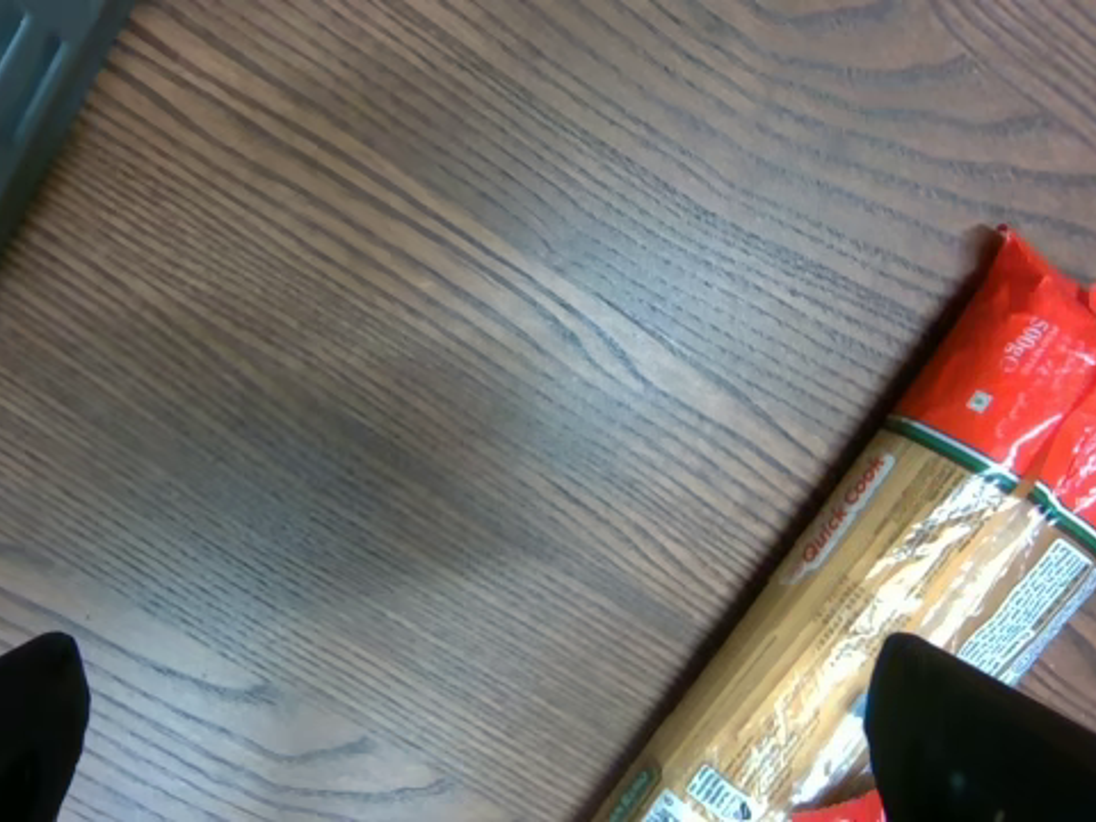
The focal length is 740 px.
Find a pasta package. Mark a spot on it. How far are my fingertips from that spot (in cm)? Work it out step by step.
Where the fingertips would meet: pixel (460, 675), depth ≈ 9.5 cm
Pasta package: pixel (1014, 476), depth ≈ 21.7 cm
Forward = object depth − fingertip depth = 21.7 − 9.5 = 12.2 cm
Right of the fingertips ≈ 16.3 cm
Down from the fingertips ≈ -1.5 cm
Distance = √(forward² + right² + down²) = √(12.2² + 16.3² + (-1.5)²) = 20.4 cm
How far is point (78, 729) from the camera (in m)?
0.092
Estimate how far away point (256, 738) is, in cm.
24.5
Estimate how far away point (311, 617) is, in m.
0.240
